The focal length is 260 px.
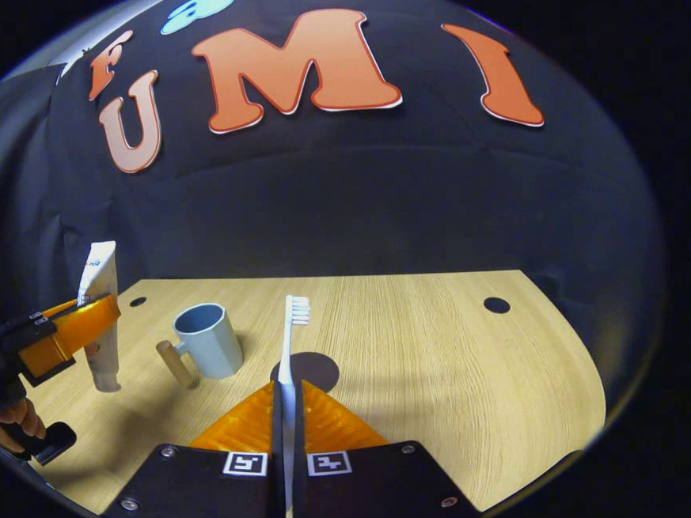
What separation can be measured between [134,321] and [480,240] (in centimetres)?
76.5

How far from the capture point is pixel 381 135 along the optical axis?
379 millimetres

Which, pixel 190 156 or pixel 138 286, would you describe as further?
pixel 138 286

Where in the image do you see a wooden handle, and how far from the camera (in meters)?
[173,361], 0.217 meters

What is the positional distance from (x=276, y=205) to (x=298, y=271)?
181 mm

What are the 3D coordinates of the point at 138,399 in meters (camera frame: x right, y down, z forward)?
(-0.277, 0.227, 0.211)

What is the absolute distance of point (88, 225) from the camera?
0.481 metres

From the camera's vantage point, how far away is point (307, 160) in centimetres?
42.2

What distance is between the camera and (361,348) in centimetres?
34.4

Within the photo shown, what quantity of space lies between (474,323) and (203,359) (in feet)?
1.339

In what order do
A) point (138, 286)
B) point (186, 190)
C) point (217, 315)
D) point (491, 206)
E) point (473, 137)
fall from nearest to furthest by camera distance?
point (217, 315)
point (473, 137)
point (491, 206)
point (186, 190)
point (138, 286)

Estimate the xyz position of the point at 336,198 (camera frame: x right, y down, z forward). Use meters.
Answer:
(-0.012, -0.128, 0.460)

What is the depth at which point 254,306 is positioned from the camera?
463mm

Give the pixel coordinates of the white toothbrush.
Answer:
(286,372)

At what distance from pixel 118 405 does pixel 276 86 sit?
0.641 metres

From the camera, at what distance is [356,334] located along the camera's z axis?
1.229 ft

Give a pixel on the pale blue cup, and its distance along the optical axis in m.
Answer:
(206, 340), 0.252 m

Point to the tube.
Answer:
[107,357]

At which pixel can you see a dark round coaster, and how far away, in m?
(317, 368), 0.305 m

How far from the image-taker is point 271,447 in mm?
68

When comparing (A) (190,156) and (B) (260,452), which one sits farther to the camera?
(A) (190,156)

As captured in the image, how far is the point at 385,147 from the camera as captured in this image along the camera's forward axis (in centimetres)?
39.0

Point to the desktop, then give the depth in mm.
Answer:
(448,363), 298 mm
